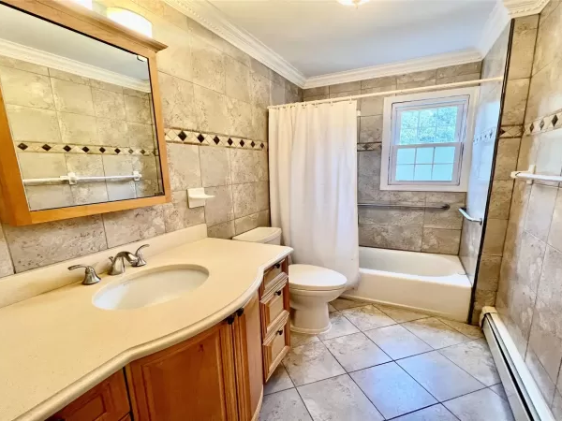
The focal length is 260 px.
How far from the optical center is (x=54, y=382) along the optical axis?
534mm

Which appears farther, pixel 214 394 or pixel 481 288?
pixel 481 288

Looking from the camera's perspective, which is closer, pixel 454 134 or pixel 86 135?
pixel 86 135

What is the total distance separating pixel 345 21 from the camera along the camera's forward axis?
5.68ft

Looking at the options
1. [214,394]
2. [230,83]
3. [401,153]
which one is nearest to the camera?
[214,394]

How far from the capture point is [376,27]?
1834 millimetres

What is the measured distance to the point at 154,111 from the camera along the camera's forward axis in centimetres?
126

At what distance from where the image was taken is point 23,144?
0.85 meters

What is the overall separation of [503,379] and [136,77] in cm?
251

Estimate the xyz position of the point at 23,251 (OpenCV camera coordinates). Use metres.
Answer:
(-0.94, 0.15, 0.89)

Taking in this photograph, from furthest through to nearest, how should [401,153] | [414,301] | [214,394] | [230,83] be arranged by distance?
[401,153] → [414,301] → [230,83] → [214,394]

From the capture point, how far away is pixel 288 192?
2.30 meters

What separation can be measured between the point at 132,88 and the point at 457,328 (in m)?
2.64

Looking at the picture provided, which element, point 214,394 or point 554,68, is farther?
point 554,68

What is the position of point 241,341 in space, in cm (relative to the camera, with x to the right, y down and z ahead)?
(-16, 51, 100)

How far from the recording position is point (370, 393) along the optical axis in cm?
144

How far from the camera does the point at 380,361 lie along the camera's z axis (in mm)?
1669

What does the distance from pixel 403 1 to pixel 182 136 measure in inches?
60.5

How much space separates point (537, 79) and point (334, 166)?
1.25m

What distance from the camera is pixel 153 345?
666mm

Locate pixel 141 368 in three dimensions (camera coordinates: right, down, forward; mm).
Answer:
(-388, 438, 693)

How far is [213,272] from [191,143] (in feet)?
2.78

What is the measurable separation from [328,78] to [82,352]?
298 cm
